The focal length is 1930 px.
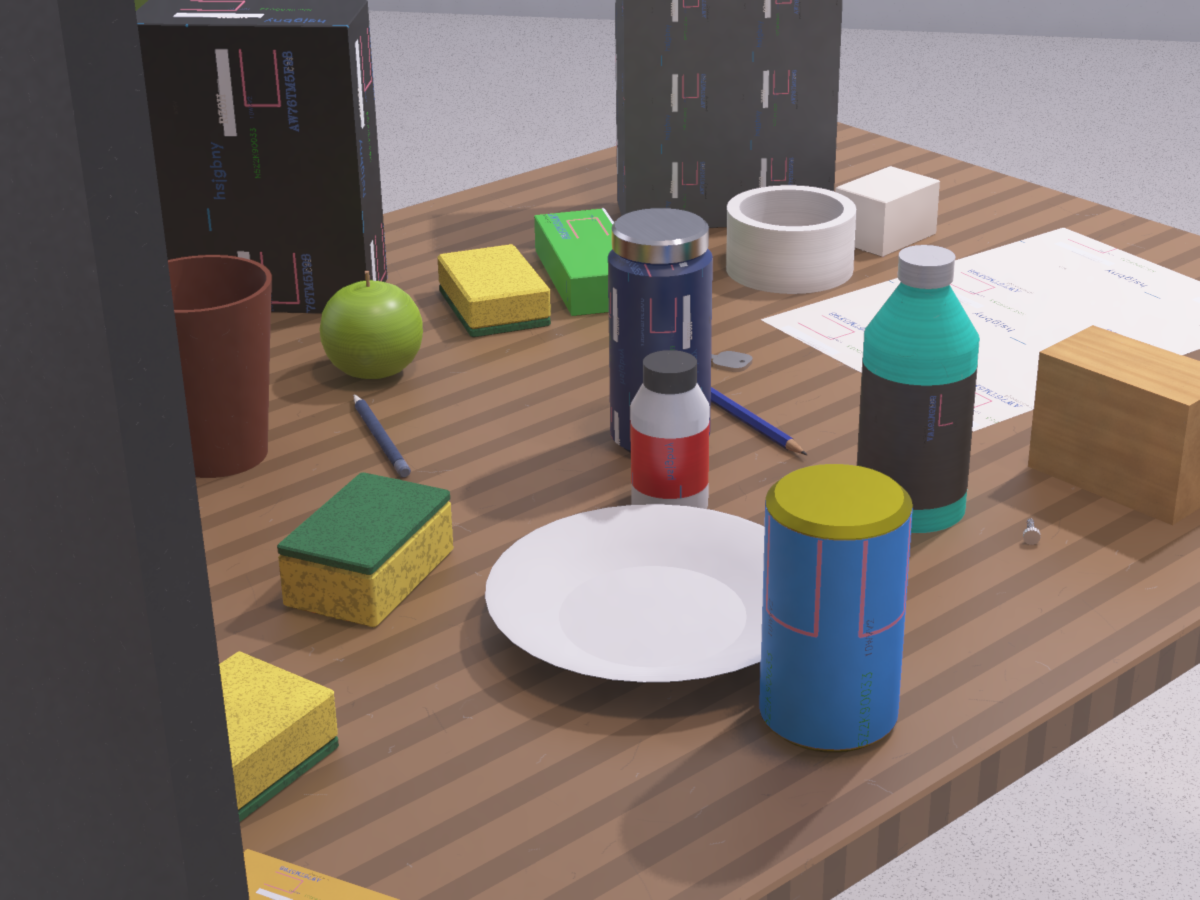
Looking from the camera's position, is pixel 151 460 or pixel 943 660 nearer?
pixel 151 460

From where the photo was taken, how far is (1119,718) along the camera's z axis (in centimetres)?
209.7

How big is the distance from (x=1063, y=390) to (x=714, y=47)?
0.456 metres

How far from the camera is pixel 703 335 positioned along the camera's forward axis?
1131mm

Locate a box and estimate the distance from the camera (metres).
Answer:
(268,139), 1.305 metres

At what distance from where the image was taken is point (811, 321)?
1.338 metres

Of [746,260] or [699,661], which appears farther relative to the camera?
[746,260]

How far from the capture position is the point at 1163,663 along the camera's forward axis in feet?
3.225

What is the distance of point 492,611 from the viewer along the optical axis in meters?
0.974

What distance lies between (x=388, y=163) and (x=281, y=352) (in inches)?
98.22

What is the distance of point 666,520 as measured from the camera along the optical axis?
1061 mm

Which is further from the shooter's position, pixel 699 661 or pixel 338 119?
pixel 338 119

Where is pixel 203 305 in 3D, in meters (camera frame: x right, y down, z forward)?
(-0.240, -0.088, 1.168)

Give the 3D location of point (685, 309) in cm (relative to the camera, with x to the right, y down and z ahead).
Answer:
(4.9, -8.1, 111.3)

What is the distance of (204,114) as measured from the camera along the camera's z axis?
1.301 metres

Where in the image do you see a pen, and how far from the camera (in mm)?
(382, 438), 1175 mm

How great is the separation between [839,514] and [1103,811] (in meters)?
1.223

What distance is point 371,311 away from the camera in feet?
4.035

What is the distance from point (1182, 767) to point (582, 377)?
104.8cm
